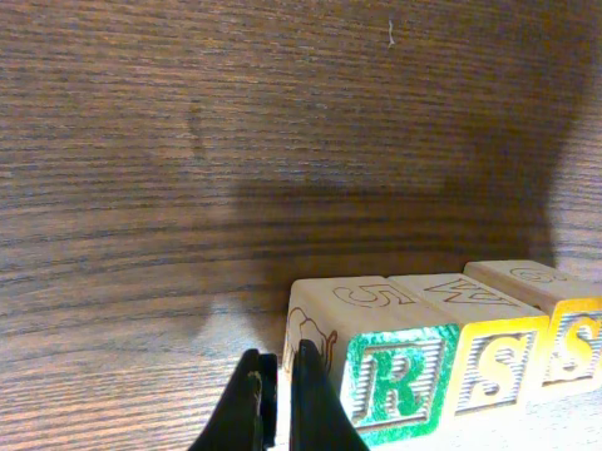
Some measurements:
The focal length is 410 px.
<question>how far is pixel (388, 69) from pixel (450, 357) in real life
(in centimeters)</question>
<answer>About 7.4 cm.</answer>
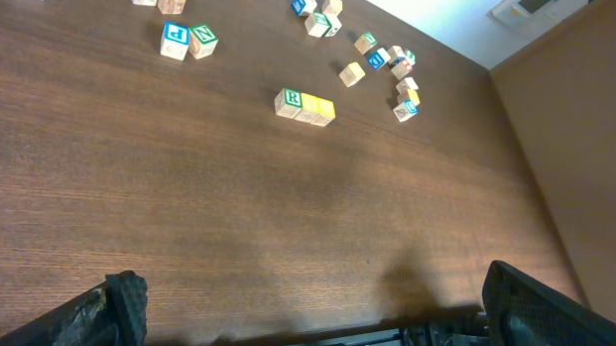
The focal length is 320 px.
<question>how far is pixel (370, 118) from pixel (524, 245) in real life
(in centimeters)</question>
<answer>About 49.8 cm.</answer>
